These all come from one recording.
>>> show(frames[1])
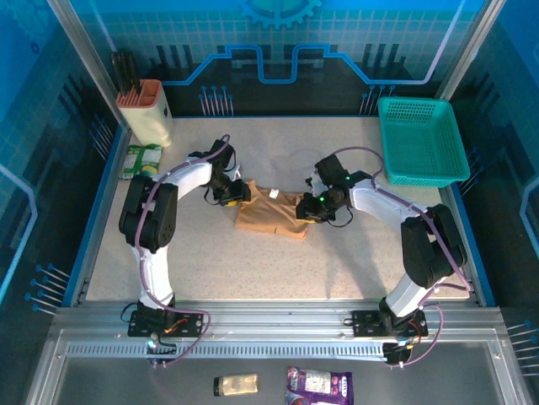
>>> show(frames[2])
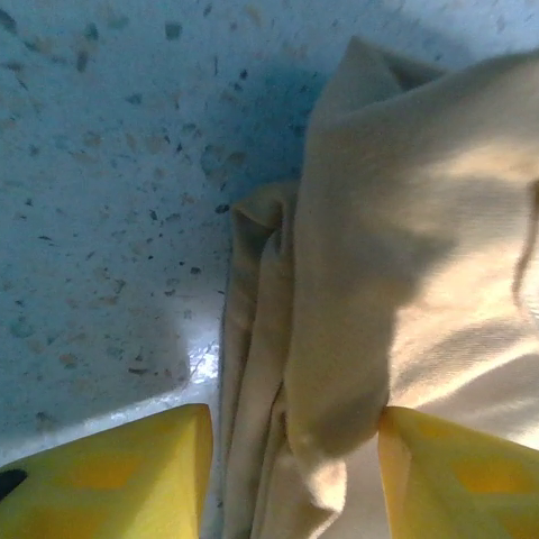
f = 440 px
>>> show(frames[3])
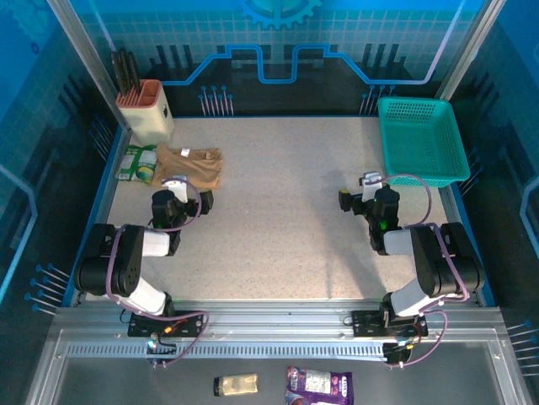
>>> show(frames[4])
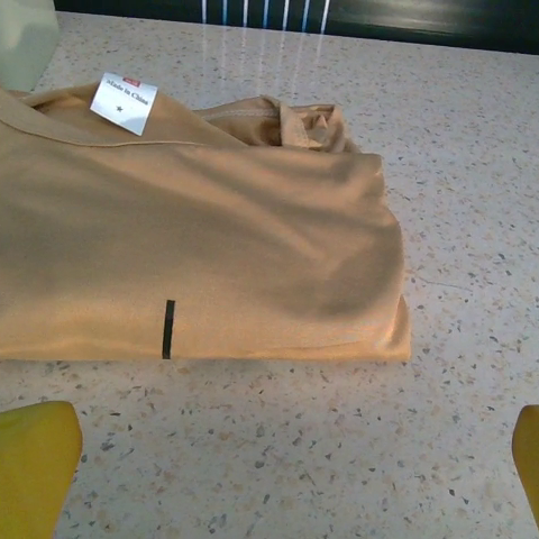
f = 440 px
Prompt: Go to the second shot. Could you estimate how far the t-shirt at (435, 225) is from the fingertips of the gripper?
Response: 5.2 centimeters.

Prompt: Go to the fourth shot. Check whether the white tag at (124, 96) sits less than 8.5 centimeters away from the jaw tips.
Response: No.

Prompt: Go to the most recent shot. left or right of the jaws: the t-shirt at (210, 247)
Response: Left.

